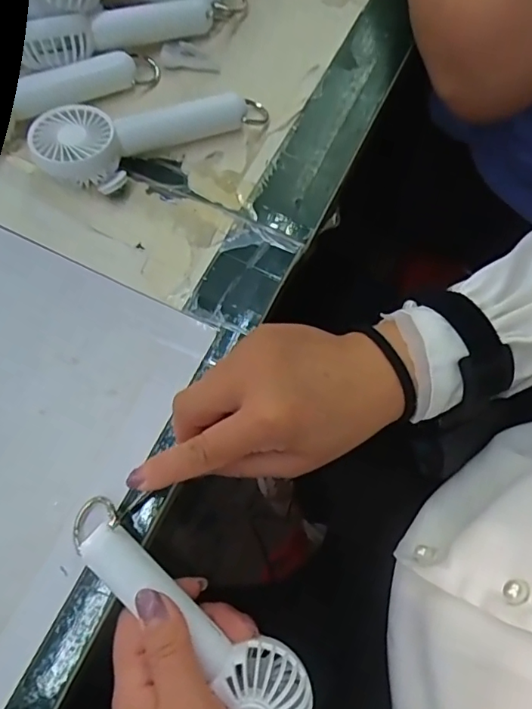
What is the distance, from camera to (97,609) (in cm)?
27.8

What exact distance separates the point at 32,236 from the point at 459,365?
0.287 m

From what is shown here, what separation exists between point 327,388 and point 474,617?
0.117 metres

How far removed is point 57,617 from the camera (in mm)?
277

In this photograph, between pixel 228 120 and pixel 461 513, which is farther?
pixel 228 120

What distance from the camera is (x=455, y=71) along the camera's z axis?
0.353 meters

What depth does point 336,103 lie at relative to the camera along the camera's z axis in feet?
1.282

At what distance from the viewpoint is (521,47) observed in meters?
0.313

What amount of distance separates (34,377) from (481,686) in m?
0.281

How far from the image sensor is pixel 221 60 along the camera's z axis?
1.329ft

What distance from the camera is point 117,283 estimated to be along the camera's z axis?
341 mm

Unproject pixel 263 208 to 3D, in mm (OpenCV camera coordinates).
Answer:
(-2, -103, 360)

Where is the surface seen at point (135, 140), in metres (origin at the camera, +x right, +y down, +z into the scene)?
(-0.090, -0.148, 0.355)

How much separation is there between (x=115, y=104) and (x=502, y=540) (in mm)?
384

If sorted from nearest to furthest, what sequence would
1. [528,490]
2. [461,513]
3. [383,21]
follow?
[528,490] → [461,513] → [383,21]

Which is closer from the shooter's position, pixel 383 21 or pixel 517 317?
pixel 517 317

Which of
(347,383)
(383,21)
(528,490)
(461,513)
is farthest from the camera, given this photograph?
(383,21)

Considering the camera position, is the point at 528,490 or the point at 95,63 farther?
the point at 95,63

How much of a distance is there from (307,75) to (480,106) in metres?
0.131

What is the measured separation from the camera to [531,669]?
18.1 centimetres

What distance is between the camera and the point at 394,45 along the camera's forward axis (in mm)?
422

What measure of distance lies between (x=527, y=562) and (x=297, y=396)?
0.118 m

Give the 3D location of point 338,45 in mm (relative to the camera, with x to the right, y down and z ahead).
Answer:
(58, -244, 406)
